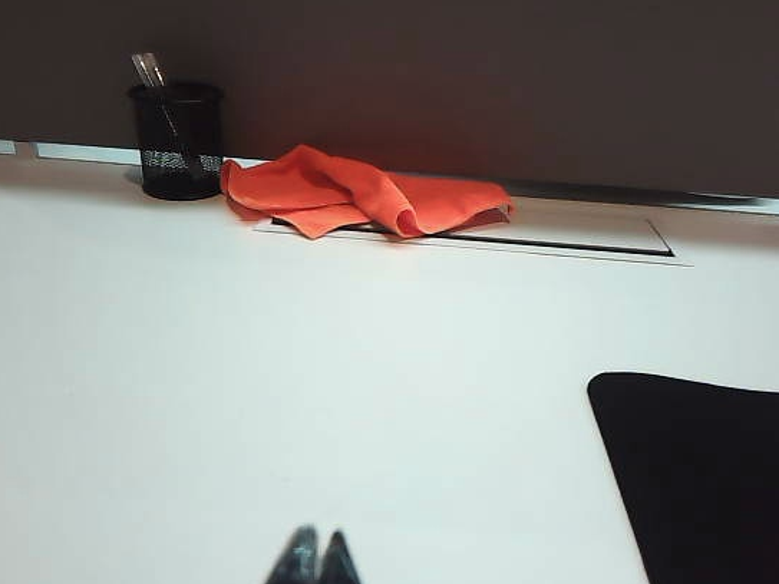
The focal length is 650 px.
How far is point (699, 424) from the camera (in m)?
0.381
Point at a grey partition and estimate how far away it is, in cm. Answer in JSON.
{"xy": [487, 49], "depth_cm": 64.2}
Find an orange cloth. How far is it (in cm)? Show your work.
Location: (357, 195)
Edges: (221, 174), (475, 225)
Span in the image = √((475 − 221)² + (225 − 174)²) = 259 px
Real span ≈ 26.5 cm
Depth = focal length × real span ÷ span in the image = 650 × 26.5 ÷ 259 = 66.5 cm
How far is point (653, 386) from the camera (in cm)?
41.2
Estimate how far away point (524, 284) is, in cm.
53.3
